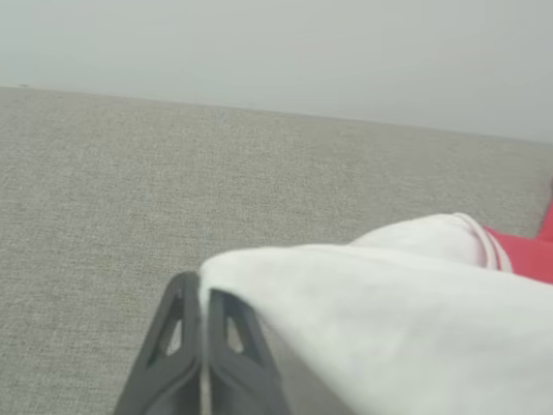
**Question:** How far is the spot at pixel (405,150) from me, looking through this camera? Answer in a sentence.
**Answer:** The scene depth at the spot at pixel (405,150) is 40.4 centimetres.

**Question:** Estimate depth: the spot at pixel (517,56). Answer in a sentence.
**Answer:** In camera coordinates, the spot at pixel (517,56) has a depth of 60.7 centimetres.

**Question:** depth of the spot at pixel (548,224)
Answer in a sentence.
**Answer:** The spot at pixel (548,224) is at a depth of 32.8 centimetres.

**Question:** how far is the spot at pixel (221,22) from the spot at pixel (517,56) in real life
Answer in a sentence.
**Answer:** In the real scene, the spot at pixel (517,56) and the spot at pixel (221,22) are separated by 33.3 centimetres, point to point.

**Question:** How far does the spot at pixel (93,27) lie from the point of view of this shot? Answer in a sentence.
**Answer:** Seen from the camera, the spot at pixel (93,27) lies at a depth of 55.9 centimetres.

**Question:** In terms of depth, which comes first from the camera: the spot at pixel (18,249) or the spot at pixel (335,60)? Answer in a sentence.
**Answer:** Checking the spot at pixel (18,249) against the spot at pixel (335,60), the one with less depth is the spot at pixel (18,249).

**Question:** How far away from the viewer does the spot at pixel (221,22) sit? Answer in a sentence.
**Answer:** The spot at pixel (221,22) appears at a camera distance of 56.4 centimetres.

